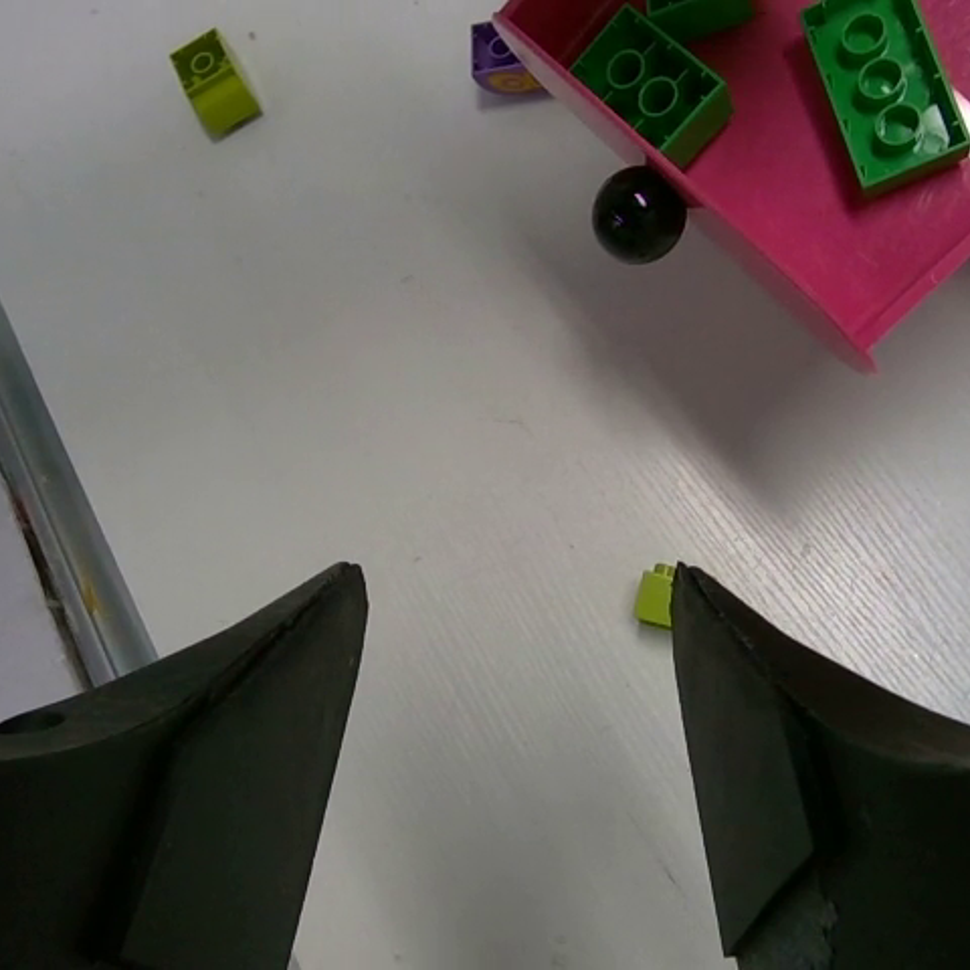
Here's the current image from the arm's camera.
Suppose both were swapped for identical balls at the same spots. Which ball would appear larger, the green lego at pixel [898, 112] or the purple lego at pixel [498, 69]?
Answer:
The green lego
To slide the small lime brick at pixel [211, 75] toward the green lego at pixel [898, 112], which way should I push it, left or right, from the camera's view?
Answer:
Right
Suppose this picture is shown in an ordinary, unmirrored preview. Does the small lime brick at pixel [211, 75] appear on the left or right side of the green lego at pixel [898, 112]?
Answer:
Left
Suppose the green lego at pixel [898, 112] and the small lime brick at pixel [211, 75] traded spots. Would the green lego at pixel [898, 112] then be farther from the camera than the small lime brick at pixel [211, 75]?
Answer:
Yes
